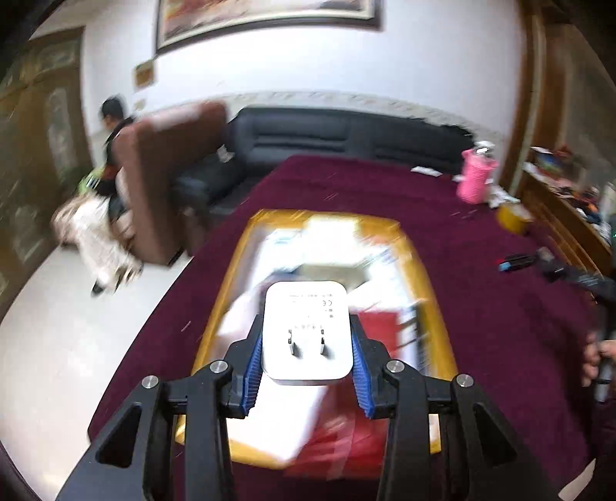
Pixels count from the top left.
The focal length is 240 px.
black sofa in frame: True.
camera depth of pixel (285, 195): 48.6 centimeters.
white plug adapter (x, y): (308, 332)
